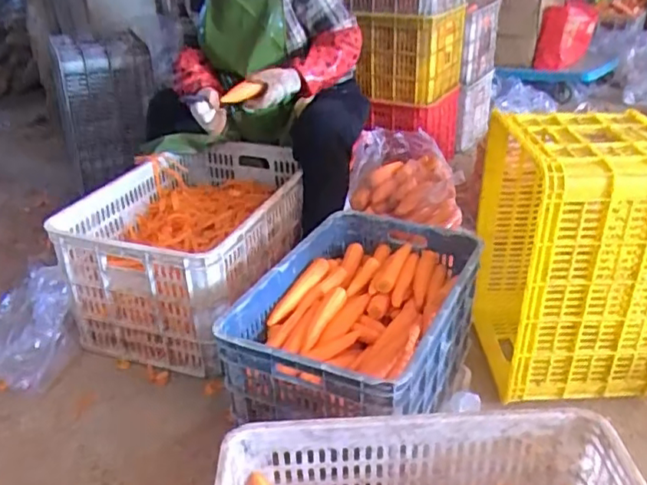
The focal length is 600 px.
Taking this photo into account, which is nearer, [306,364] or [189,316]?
[306,364]

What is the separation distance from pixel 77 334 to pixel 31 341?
0.178 m

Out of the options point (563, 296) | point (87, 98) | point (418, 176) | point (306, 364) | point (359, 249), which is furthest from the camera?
point (87, 98)

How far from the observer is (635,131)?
3.866 ft

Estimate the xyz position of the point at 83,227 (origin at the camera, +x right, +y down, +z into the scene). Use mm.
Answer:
(-554, -35, 1413)

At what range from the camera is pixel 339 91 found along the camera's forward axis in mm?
1640

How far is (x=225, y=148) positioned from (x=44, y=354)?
2.398 ft

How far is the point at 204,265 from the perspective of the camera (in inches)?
47.16

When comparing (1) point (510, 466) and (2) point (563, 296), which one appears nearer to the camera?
(1) point (510, 466)

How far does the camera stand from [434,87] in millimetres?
2039

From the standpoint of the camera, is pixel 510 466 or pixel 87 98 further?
pixel 87 98

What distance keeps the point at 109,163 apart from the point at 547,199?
1.629 m

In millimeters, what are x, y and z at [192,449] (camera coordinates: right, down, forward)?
(-246, 389, 1144)

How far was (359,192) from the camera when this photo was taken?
5.262ft

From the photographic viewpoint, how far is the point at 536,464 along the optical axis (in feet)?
2.868

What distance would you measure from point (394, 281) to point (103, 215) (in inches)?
30.00

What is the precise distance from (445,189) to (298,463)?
86.6 cm

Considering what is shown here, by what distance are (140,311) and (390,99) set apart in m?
1.150

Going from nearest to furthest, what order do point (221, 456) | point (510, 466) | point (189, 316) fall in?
point (221, 456) < point (510, 466) < point (189, 316)

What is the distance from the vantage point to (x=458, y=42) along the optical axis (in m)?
2.103

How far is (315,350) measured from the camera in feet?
3.631

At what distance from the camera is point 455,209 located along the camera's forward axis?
5.286 ft

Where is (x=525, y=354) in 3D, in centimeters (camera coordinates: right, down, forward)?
(39.6, 22.0, 117.4)
